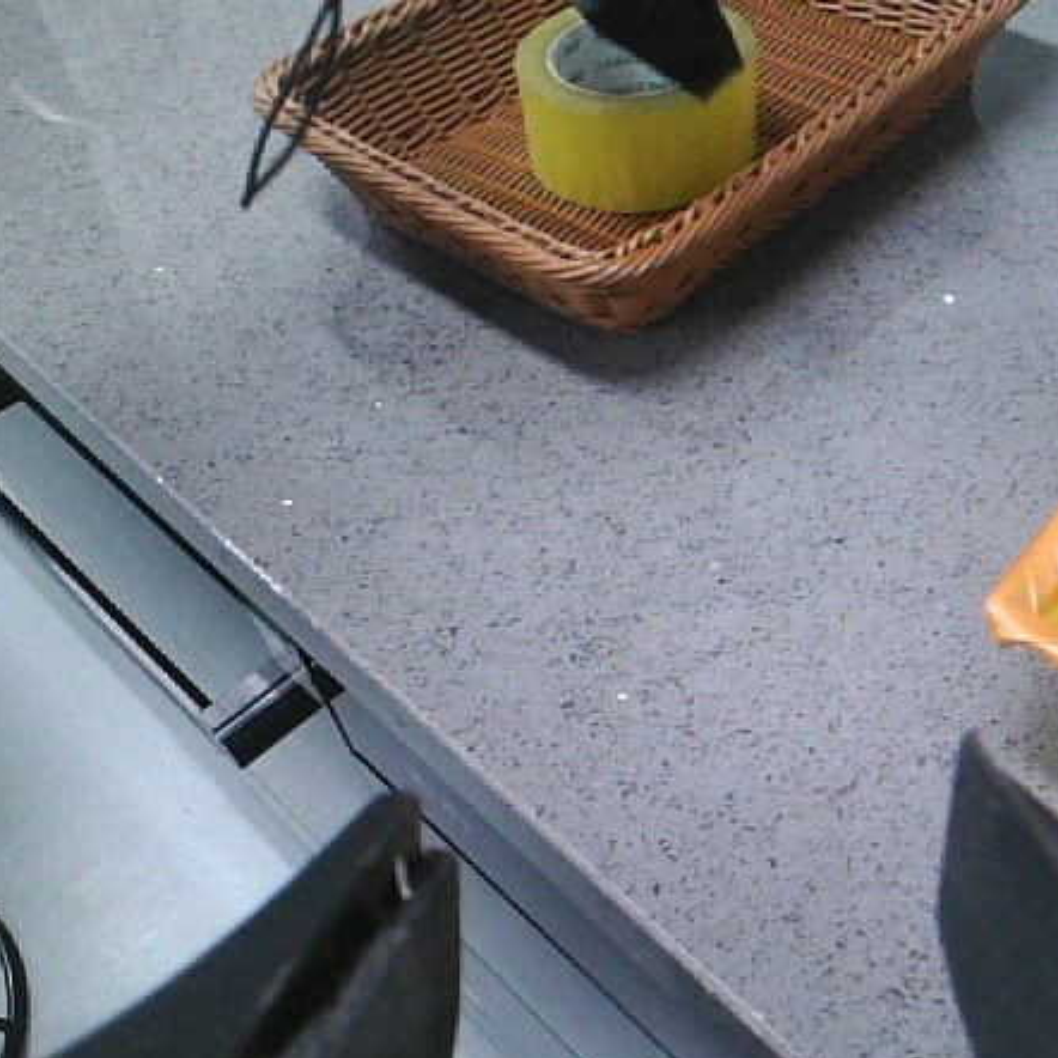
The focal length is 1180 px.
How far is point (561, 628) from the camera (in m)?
0.407
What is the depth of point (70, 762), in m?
1.398
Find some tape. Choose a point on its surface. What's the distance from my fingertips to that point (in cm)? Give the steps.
Where the fingertips would meet: pixel (697, 870), depth: about 11.7 cm
Tape: pixel (623, 142), depth: about 51.3 cm
Forward = object depth - fingertip depth = 51.3 - 11.7 = 39.6 cm
Right of the fingertips: about -2.2 cm
Down from the fingertips: about -20.7 cm
Total distance = sqrt(forward^2 + right^2 + down^2) = sqrt(39.6^2 + (-2.2)^2 + (-20.7)^2) = 44.7 cm
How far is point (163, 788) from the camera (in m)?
1.367
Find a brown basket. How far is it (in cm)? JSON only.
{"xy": [417, 125], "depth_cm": 59.2}
